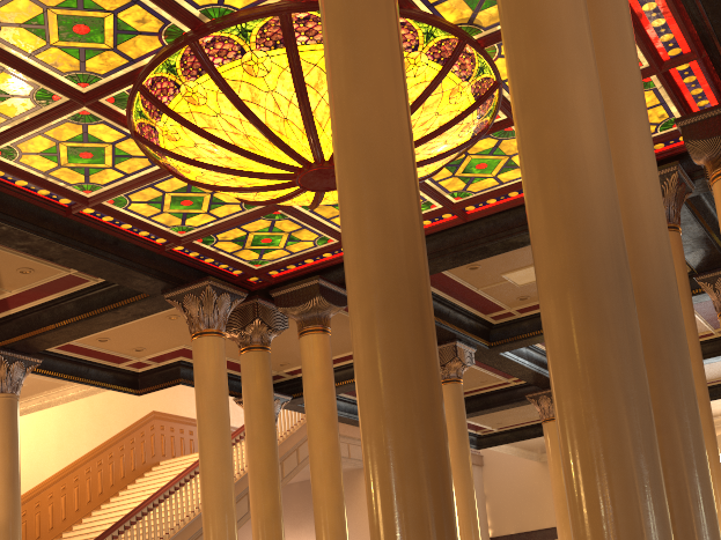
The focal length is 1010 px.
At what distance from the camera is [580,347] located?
3528mm

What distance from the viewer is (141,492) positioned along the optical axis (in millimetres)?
19928

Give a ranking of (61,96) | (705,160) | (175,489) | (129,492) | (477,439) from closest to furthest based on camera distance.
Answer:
(61,96), (705,160), (175,489), (129,492), (477,439)

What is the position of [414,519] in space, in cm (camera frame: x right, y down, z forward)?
(22, 94, 371)

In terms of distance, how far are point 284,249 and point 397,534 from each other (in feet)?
24.7

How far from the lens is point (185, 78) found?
7465 mm

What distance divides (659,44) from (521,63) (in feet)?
14.6

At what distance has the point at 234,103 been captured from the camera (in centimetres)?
747

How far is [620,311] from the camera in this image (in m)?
3.57

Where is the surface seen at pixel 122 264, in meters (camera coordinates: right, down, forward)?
(-2.37, -0.04, 10.34)

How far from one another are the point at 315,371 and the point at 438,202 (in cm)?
230

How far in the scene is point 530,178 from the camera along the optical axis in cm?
385

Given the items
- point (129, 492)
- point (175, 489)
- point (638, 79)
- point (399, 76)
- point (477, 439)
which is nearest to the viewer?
point (399, 76)

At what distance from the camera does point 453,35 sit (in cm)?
743

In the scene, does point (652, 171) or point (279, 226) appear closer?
point (652, 171)

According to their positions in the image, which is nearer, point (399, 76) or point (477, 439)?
point (399, 76)

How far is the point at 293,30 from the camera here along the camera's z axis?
23.3 ft

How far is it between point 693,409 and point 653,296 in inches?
20.6

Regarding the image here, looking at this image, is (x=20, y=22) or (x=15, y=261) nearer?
(x=20, y=22)

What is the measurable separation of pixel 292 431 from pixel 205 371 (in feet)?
30.4

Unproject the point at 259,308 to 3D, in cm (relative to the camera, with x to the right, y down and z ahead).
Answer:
(-112, 44, 1151)

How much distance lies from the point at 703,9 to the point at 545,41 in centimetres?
368

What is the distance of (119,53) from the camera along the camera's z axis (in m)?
7.48
